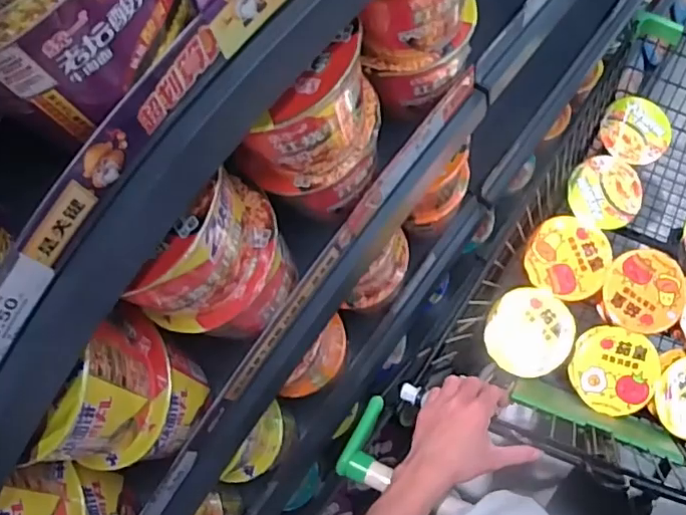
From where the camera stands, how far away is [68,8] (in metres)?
0.212

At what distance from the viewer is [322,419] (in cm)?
87.6

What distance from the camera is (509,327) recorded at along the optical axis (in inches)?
35.96

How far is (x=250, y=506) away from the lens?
2.675ft

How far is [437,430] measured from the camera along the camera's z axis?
0.588m

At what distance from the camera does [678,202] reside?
3.558ft
